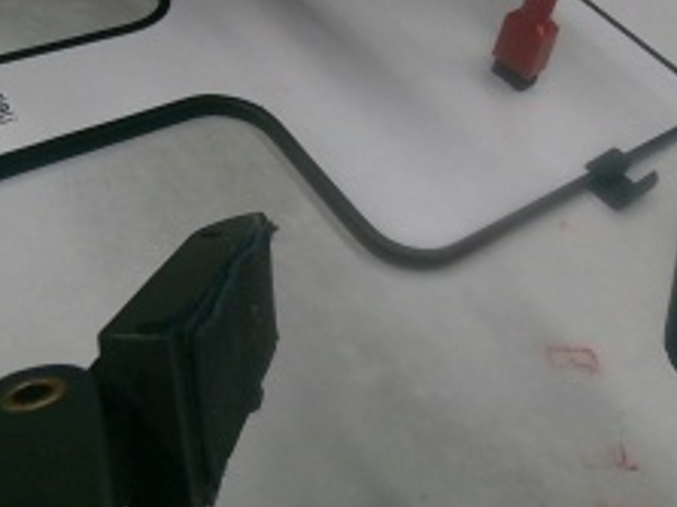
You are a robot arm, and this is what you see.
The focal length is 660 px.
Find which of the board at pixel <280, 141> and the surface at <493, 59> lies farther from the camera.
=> the surface at <493, 59>
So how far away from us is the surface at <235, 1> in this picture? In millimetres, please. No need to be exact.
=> 231 mm
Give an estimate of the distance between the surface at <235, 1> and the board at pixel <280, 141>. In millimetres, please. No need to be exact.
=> 68 mm
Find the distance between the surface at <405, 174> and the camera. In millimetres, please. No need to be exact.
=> 191 mm
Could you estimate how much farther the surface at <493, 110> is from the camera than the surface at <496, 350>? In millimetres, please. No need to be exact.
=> 50 mm
